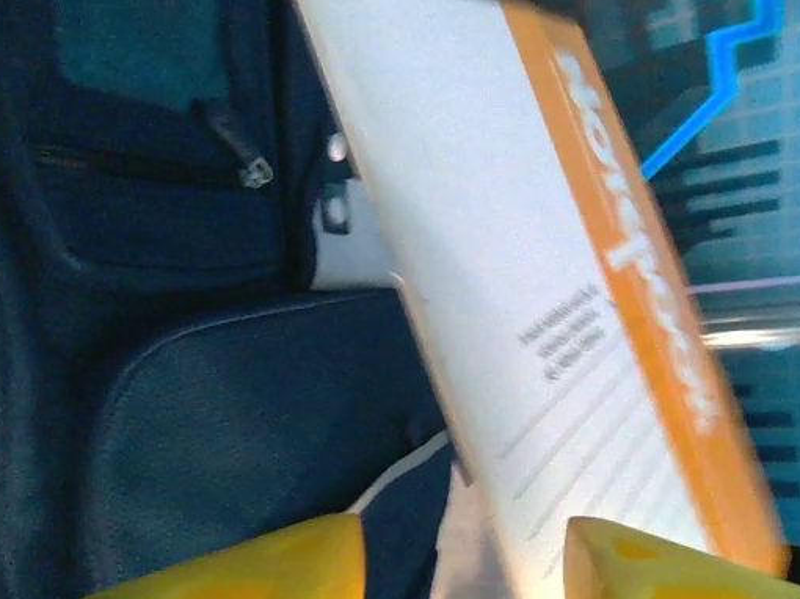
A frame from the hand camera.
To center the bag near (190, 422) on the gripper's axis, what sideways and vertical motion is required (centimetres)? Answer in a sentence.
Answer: The alignment correction needed for the bag near (190, 422) in the gripper frame is 10.0 cm to the left and 5.9 cm down.
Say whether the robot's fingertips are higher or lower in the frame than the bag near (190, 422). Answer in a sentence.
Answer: The robot's fingertips are lower in the frame.
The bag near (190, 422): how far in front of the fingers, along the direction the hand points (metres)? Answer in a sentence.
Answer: The fingertips would come level with the bag near (190, 422) after a forward move of 0.112 m.
